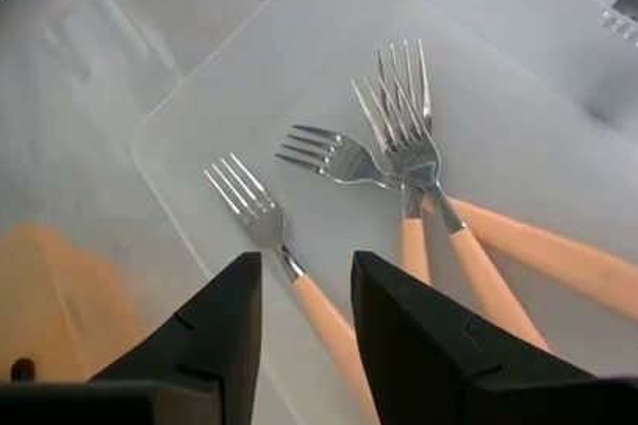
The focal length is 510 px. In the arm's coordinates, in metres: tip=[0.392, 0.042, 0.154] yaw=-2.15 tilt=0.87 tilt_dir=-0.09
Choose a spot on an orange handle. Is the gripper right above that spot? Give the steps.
Orange handle: pixel (635, 291)
Going straight down, the gripper lands at: (455, 343)
Offset right in the picture ≈ 0.072 m
Offset up in the picture ≈ 0.016 m
Picture right, in the arm's axes = (cos(yaw), sin(yaw)) = (cos(-2.15), sin(-2.15)) = (-0.547, -0.837)
Picture up, in the arm's axes = (-sin(yaw), cos(yaw)) = (0.837, -0.547)
Move = offset right × picture right + offset up × picture up = 0.072 × (-0.547, -0.837) + 0.016 × (0.837, -0.547) = (-0.026, -0.069) m
Target = tip + move = (0.392, 0.042) + (-0.026, -0.069) = (0.366, -0.027) m
Length of the move = √((-0.026)² + (-0.069)²) = 0.074 m
Lined up (within 0.02 m)? 0.074 ≥ 0.02, so no
